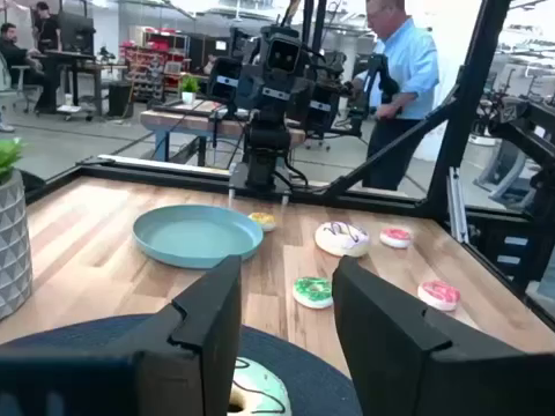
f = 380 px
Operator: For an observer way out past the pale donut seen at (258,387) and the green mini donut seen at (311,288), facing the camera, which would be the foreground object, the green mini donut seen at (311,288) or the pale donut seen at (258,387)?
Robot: the green mini donut
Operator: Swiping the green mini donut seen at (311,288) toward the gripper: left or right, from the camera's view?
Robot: left
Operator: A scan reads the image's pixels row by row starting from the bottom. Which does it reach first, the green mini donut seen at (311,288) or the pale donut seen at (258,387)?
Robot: the pale donut
